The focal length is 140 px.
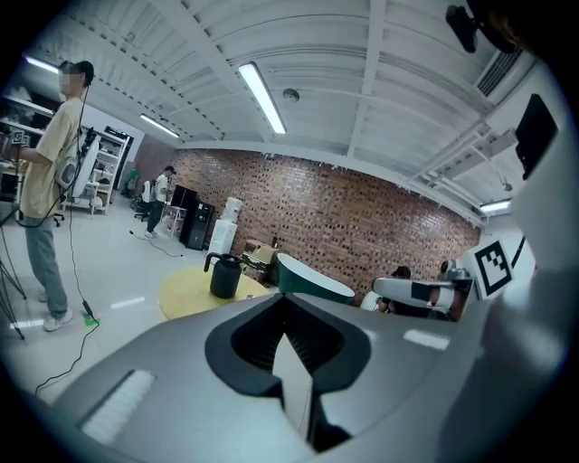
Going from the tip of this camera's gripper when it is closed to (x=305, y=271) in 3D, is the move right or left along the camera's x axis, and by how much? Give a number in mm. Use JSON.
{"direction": "right", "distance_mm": 281}

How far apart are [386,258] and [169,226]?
15.006 ft

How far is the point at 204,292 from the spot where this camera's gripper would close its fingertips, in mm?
678

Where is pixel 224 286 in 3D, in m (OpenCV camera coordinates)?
(-0.295, 0.261, 0.583)

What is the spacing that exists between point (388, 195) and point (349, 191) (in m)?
0.70

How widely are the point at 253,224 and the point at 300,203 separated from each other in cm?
98.6

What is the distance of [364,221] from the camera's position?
6.912 ft

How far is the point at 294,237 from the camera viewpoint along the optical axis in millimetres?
2401

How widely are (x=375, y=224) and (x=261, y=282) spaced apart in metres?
2.17

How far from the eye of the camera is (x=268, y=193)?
256.4cm

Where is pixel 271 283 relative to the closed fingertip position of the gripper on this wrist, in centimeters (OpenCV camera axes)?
(-30.3, 93.0, 232.2)

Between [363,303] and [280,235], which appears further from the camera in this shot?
[280,235]

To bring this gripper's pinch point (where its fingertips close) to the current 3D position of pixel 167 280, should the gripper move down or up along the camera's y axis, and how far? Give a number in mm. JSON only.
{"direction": "down", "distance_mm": 195}

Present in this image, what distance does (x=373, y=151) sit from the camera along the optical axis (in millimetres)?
2028

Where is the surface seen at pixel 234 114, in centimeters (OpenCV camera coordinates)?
(-105.6, -232.3, 214.2)

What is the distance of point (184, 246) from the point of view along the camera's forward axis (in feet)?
8.39

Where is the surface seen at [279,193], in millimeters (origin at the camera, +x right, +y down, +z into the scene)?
(-163, -706, 2508)

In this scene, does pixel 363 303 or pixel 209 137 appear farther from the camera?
pixel 209 137

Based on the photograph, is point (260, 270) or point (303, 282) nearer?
point (303, 282)

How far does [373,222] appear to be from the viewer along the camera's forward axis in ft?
6.78

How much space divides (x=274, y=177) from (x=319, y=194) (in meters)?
0.94

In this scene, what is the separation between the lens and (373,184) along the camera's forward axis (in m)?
2.08

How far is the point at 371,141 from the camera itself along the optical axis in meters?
1.82

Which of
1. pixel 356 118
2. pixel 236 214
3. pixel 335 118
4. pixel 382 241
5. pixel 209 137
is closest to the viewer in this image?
pixel 356 118

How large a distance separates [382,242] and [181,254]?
3.58 meters

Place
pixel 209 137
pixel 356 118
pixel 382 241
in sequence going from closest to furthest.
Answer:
pixel 356 118, pixel 382 241, pixel 209 137

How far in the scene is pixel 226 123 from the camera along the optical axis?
98.22 inches
